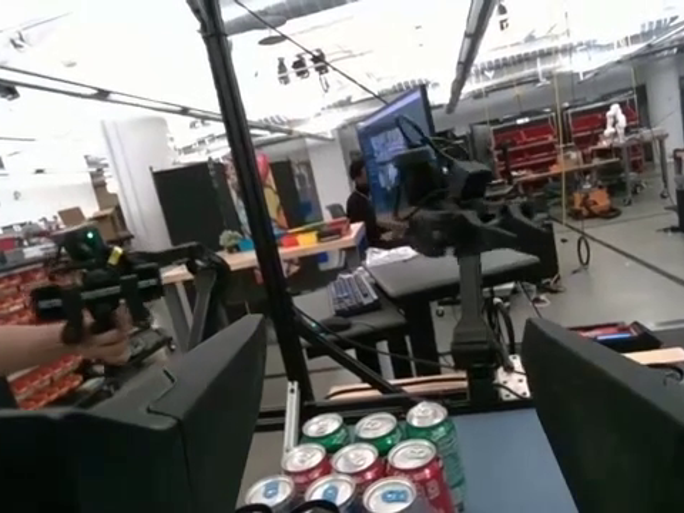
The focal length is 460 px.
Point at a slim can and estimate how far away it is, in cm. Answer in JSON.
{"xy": [324, 429], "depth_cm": 61.6}
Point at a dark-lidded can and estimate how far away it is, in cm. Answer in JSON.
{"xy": [378, 432], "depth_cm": 57.9}
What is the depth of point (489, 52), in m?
4.975
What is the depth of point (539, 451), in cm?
73.9
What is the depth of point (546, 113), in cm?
515.9
